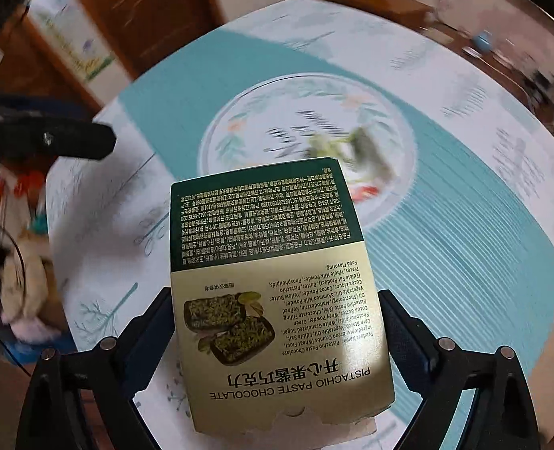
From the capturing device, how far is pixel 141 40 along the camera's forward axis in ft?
4.45

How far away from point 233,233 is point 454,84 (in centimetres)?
34.3

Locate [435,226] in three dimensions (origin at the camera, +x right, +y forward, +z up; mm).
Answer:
(131, 173, -1)

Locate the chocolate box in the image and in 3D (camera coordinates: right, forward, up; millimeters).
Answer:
(278, 272), at (1, 97, -19)

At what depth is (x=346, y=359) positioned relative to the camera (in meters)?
0.08

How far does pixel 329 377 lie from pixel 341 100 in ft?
0.81

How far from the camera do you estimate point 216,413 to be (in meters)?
0.07

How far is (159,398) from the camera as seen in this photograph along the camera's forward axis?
0.516 ft

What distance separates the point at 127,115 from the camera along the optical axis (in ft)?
0.95

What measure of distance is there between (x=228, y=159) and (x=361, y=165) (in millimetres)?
121

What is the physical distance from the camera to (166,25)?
1.40 meters

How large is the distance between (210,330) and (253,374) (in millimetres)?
24

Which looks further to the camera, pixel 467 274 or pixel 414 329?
pixel 467 274

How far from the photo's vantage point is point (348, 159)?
0.20m

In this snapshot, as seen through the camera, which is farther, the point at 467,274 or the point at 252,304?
the point at 467,274

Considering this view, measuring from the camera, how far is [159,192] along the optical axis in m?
0.22

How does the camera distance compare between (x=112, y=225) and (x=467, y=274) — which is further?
(x=112, y=225)

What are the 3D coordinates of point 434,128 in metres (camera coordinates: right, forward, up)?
(0.165, 0.204, 0.100)
